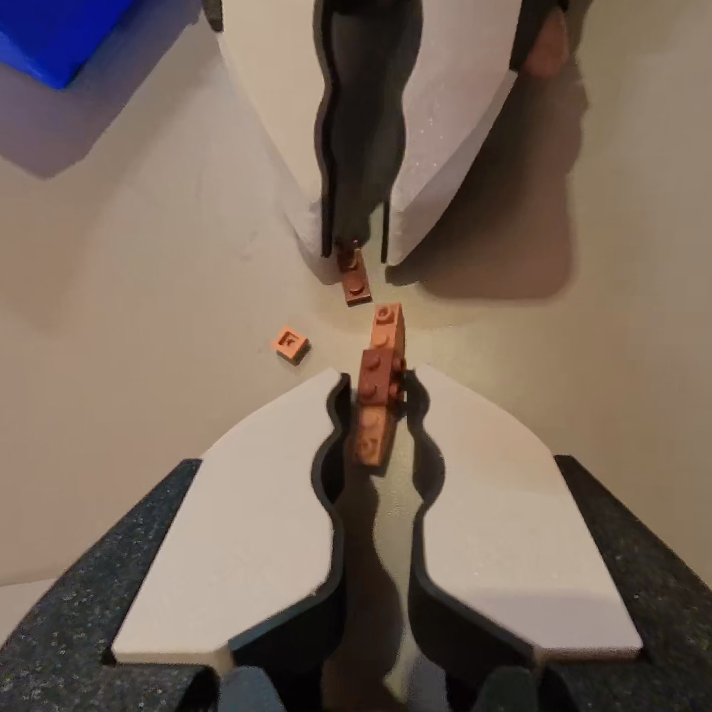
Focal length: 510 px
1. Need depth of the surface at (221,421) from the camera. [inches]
About 6.1 inches from the camera.
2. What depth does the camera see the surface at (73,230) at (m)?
Looks like 0.187 meters.
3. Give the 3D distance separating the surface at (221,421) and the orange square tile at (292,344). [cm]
They're about 3.2 centimeters apart.
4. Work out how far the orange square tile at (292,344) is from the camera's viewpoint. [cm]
Its depth is about 15.8 centimeters.
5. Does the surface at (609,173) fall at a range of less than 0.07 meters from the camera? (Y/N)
N
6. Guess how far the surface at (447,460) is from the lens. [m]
0.091 meters from the camera.
